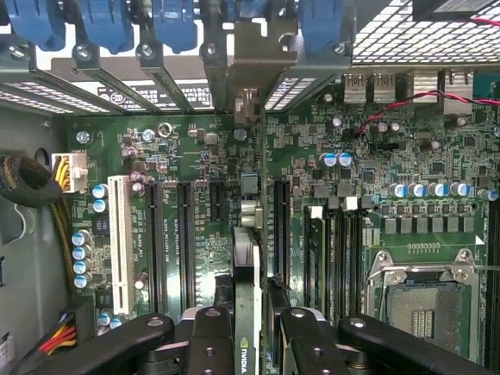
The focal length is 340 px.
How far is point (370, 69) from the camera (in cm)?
18.6
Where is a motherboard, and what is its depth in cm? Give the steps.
Pixel: (367, 221)
Edge pixels: (72, 200), (488, 234)
Span in the image = √((488 − 72)² + (234 − 200)²) = 417 px
Physical span ≈ 27.5 cm
Depth = focal length × physical span ÷ span in the image = 340 × 27.5 ÷ 417 = 22.4 cm
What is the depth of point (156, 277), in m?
0.22
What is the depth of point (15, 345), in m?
0.17
